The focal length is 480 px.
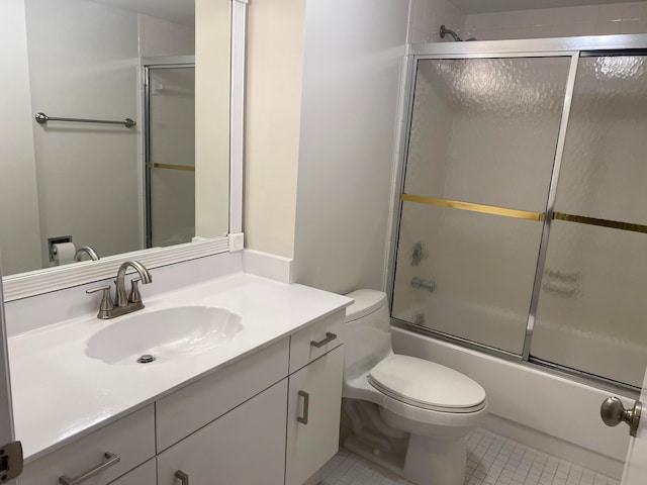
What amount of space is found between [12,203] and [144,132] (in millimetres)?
477

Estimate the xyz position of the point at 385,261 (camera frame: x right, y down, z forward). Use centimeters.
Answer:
(34, 10, 260)

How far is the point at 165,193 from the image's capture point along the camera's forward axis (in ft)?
5.64

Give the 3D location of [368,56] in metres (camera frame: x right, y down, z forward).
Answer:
(0.20, -0.81, 2.08)

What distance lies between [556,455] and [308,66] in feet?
6.78

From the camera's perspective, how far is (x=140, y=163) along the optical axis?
63.4 inches

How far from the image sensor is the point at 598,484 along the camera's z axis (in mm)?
2074

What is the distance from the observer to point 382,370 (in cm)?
204

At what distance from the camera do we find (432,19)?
2551 millimetres

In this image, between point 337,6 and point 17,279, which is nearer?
point 17,279

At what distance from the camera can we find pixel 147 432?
1059 mm

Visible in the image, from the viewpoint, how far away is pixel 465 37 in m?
2.95

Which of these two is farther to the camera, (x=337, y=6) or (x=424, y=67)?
(x=424, y=67)

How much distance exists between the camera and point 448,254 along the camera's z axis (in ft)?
8.43

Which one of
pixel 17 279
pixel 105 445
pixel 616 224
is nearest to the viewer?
pixel 105 445

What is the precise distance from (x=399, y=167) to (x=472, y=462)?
1.46 meters

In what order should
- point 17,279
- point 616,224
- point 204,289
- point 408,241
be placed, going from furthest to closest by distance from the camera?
1. point 408,241
2. point 616,224
3. point 204,289
4. point 17,279

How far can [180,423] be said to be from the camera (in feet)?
3.75

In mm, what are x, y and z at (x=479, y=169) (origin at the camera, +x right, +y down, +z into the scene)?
(835, -392, 2551)

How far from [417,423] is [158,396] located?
114 cm

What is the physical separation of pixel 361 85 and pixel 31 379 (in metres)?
1.63

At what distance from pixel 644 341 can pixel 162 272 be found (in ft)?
7.61

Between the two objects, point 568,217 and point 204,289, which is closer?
point 204,289
